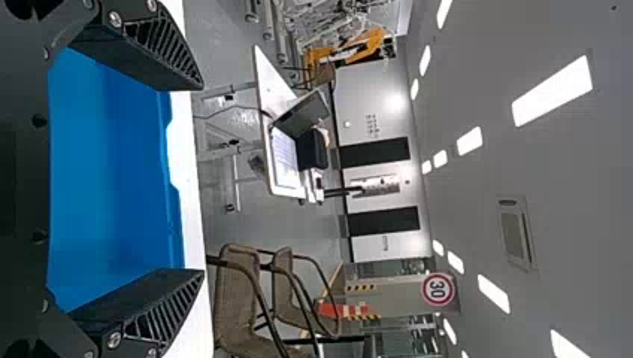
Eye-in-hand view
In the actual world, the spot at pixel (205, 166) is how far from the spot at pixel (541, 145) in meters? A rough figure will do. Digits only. 3.1
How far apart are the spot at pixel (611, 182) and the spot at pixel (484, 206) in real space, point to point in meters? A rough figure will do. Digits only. 2.8
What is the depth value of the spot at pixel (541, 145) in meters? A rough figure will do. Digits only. 3.2
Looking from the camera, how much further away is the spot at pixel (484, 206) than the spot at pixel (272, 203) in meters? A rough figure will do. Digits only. 1.4
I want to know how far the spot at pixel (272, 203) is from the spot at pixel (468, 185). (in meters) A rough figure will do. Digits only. 3.8
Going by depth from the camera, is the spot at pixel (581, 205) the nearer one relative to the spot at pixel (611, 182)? no
